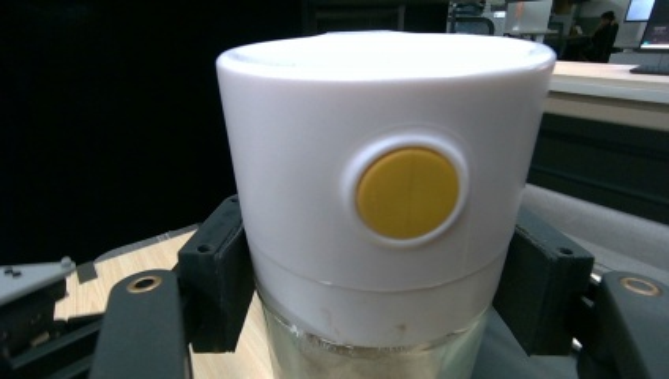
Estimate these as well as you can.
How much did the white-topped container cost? The photo can't tell me that.
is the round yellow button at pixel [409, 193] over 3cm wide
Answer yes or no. no
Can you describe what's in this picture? A dark two-fingered gripper holds a white-topped container with a clear lower part and a round yellow button, with a light wood surface below and an office-like area in the background.
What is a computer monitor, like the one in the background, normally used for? It is used to display text and images from a computer.
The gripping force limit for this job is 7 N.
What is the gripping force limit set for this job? 7 N
